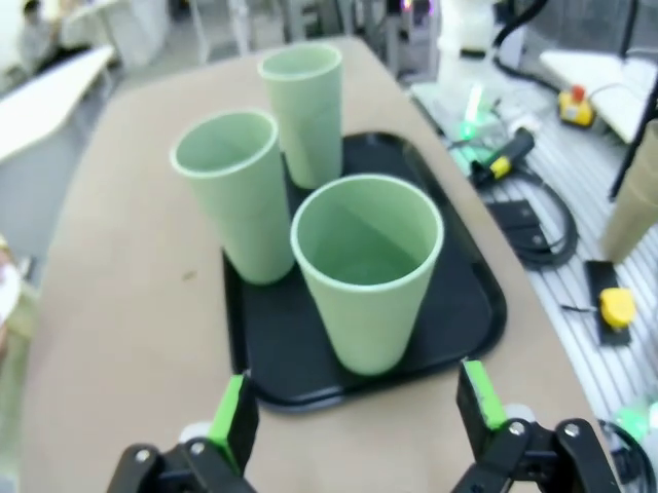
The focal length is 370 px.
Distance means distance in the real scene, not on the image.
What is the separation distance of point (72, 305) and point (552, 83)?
3.635ft

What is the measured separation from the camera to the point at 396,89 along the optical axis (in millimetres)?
595

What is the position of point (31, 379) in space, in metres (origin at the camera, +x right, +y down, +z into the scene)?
(-0.359, 0.154, 0.333)

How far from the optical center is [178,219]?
0.46 meters

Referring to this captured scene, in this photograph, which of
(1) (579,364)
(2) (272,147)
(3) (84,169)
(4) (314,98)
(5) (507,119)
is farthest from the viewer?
(5) (507,119)

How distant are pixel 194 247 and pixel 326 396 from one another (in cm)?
23.8

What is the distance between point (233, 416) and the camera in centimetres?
10.9

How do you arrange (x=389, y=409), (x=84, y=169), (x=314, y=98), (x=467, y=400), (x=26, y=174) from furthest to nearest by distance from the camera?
(x=26, y=174)
(x=84, y=169)
(x=314, y=98)
(x=389, y=409)
(x=467, y=400)

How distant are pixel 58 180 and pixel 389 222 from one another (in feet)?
4.50

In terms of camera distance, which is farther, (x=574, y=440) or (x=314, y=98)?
(x=314, y=98)

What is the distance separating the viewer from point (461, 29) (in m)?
0.60

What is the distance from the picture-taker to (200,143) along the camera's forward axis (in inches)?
12.08

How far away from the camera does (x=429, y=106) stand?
78.1 cm

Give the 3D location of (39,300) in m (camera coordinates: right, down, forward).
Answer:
(-0.395, 0.066, 0.404)

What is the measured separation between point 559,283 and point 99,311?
640 millimetres

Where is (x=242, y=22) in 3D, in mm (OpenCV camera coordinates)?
(-461, -1229, 1714)

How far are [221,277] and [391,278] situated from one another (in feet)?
0.63

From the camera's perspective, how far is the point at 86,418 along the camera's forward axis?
305mm

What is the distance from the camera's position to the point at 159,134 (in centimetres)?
59.8

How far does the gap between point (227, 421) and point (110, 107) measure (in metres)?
0.85

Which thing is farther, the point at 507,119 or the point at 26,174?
the point at 26,174

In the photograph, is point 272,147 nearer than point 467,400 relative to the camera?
No

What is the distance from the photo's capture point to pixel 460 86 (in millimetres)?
692
